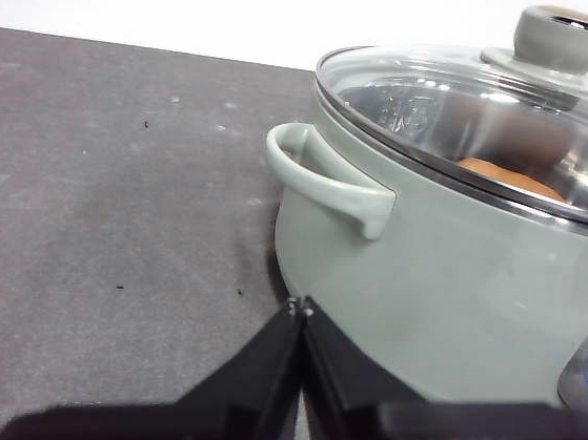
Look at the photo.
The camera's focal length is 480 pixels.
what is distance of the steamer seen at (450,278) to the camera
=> 0.186m
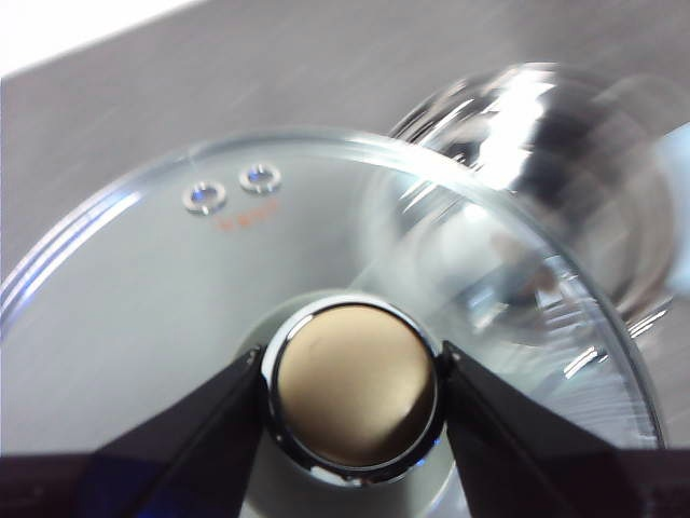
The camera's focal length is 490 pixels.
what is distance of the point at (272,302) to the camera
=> 0.179m
